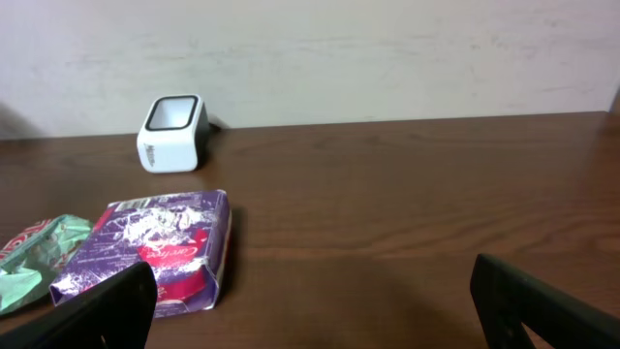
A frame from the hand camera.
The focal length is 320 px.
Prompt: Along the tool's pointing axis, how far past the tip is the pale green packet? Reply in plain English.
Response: In the pointing direction, the distance still to close between the jaws and the pale green packet is 146 millimeters.

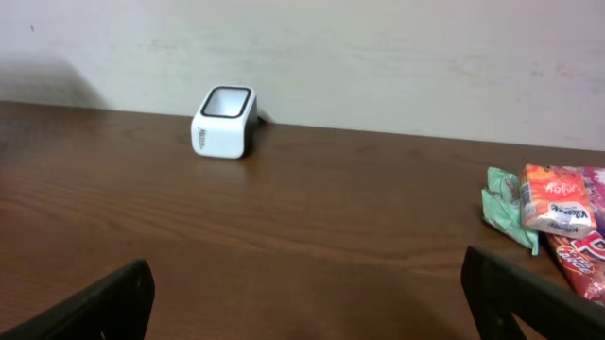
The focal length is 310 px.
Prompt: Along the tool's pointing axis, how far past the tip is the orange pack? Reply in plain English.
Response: In the pointing direction, the distance still to close between the jaws and the orange pack is 190 millimeters.

